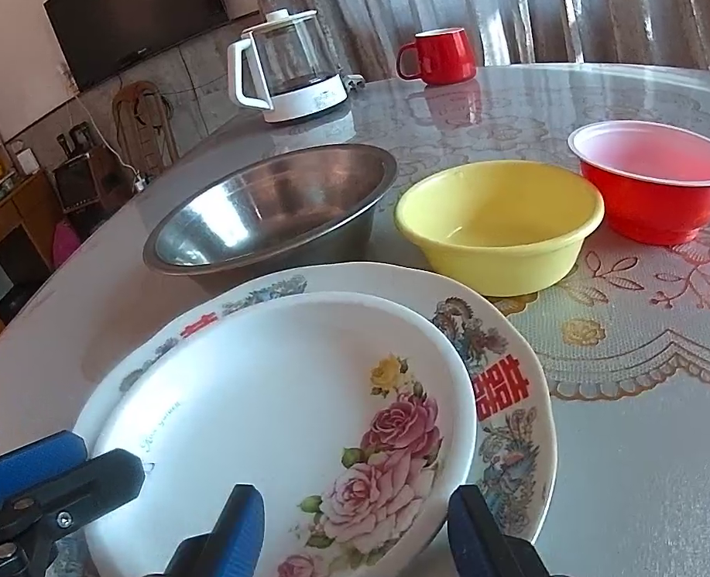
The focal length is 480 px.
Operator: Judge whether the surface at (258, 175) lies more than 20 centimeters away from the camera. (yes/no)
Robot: Yes
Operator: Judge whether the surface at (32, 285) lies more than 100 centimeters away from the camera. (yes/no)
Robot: Yes
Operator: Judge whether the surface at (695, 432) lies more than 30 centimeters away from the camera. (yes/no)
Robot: No
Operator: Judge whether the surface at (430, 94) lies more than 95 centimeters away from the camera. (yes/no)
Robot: No
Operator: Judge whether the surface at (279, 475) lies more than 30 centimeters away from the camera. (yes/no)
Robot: No
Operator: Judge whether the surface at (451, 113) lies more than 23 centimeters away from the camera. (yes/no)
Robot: Yes
